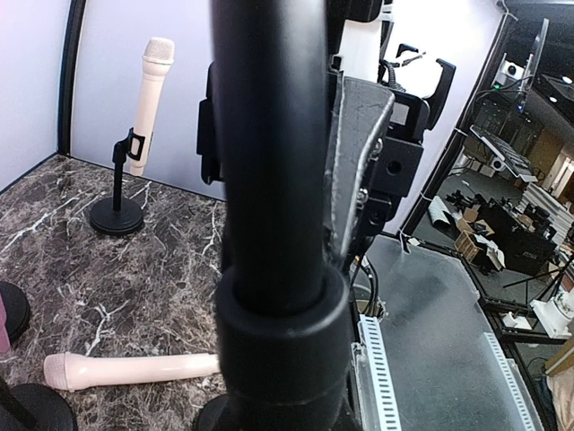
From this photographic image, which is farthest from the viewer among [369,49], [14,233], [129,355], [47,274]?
[14,233]

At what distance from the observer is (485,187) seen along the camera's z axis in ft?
13.161

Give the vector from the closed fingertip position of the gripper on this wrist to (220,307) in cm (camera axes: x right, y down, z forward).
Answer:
(-1.1, -4.1, -5.2)

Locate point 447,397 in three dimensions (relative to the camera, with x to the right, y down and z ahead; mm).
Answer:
(300, 323, 429)

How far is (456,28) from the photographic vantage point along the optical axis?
1.803 feet

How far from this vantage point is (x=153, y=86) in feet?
1.340

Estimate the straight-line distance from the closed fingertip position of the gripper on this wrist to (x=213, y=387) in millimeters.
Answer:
325

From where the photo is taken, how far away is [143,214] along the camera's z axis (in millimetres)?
599

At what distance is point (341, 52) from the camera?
0.163 metres

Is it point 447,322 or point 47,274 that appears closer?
point 47,274

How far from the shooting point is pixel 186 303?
1.496 ft

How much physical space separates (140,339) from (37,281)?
0.199m

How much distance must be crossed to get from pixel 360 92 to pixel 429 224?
337.8 cm

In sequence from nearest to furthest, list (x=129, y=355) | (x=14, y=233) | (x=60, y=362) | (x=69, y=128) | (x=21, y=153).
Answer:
(x=60, y=362) → (x=129, y=355) → (x=14, y=233) → (x=21, y=153) → (x=69, y=128)

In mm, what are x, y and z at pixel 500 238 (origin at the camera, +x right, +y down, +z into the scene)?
(2473, 244, 2839)

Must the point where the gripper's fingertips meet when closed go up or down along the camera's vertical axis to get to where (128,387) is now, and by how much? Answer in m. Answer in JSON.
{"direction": "down", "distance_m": 0.159}

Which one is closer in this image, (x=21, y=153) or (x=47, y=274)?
(x=47, y=274)

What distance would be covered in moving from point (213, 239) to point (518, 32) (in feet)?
2.918

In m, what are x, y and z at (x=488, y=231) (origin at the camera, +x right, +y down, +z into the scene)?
(2.363, 0.165, 2.934)

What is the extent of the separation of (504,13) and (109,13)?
0.971m

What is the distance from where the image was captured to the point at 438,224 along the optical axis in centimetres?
314.2

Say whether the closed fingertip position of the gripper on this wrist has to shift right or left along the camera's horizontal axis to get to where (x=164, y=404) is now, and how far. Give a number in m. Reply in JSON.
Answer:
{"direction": "left", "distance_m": 0.144}

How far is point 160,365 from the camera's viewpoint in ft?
1.090

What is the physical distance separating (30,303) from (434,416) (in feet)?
2.157

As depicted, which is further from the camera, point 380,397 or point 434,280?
point 434,280

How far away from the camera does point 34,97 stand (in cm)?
52.7

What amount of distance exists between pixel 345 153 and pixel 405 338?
0.562 m
